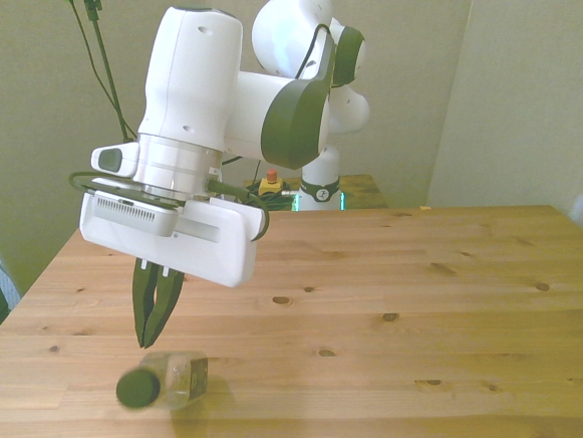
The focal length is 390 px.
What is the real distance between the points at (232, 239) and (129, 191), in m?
0.119
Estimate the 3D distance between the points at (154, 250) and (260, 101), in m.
0.189
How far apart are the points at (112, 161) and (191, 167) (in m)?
0.087
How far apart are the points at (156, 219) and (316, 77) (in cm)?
24.5
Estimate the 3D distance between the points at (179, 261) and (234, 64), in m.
0.193
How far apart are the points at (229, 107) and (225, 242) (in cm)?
13.0
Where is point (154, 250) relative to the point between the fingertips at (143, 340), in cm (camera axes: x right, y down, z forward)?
2.1, -9.9, -3.5
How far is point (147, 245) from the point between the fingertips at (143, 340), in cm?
11.0
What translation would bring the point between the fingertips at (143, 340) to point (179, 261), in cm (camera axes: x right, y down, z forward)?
4.8, -8.8, -4.5
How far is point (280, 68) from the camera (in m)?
0.581
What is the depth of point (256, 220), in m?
0.365
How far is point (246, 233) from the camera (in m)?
0.359
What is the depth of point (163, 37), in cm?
34.4
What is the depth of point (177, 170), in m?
0.354
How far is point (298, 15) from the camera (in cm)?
53.9
